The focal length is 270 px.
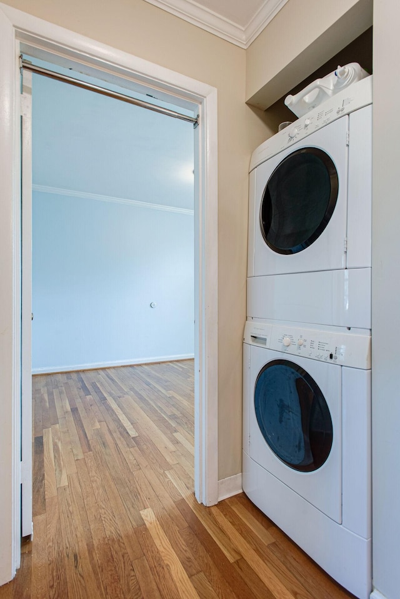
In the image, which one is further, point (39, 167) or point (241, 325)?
point (39, 167)

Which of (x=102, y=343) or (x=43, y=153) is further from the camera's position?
(x=102, y=343)

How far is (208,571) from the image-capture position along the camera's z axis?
3.49ft

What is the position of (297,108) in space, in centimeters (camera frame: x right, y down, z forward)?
(45, -87, 125)

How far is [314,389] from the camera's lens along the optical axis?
3.53 ft

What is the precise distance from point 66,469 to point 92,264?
120 inches

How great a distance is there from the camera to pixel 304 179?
45.7 inches

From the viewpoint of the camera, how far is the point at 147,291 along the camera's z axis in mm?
4625

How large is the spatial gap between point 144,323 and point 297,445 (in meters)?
3.71

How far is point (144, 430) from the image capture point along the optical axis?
2.25m

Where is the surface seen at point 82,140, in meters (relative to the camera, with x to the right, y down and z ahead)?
(-1.13, -1.52, 2.63)

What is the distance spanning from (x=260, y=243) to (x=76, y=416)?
2293 mm

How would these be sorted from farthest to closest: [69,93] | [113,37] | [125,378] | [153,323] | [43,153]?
[153,323] > [125,378] > [43,153] > [69,93] > [113,37]

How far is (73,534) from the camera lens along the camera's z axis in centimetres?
125

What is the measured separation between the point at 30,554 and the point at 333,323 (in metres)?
1.55

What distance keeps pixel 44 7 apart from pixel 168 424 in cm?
258

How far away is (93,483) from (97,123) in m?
2.70

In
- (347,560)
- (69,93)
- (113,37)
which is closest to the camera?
(347,560)

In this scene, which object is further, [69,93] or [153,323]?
[153,323]

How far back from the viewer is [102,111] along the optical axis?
2176 millimetres

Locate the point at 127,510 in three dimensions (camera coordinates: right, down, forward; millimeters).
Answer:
(-366, 1071, 1394)

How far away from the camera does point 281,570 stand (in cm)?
107

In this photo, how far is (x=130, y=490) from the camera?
5.06 feet
